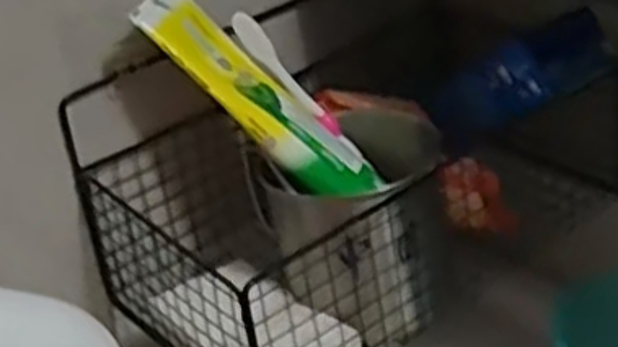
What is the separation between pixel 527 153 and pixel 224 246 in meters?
0.188

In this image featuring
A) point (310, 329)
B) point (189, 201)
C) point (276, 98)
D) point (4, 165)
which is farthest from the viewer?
point (4, 165)

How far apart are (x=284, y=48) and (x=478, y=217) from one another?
15.5cm

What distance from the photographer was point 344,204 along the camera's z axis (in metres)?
0.505

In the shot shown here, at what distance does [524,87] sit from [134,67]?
20.0 centimetres

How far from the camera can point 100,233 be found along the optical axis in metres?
0.571

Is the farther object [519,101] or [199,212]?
[199,212]

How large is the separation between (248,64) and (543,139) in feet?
0.562

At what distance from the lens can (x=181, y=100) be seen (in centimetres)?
57.7

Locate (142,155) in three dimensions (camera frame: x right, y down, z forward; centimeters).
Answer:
(-9.0, -1.0, 57.8)

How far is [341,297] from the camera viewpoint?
0.488 m

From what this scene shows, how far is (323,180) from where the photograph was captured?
533 mm

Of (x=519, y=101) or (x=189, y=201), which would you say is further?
(x=189, y=201)

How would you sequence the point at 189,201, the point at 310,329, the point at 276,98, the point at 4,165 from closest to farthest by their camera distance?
the point at 310,329
the point at 276,98
the point at 189,201
the point at 4,165

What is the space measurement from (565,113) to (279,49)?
0.544ft

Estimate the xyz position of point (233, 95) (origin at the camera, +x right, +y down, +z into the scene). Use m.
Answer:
(-0.037, -0.039, 0.529)

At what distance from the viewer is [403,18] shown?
26.08 inches

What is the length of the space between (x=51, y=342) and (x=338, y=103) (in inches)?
8.45

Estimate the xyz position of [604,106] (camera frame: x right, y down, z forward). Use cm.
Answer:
(16.5, -3.7, 58.7)

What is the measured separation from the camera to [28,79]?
756 mm

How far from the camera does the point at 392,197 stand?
1.621 feet

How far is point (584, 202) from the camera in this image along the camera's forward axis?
0.603m

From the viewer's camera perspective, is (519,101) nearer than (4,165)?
Yes
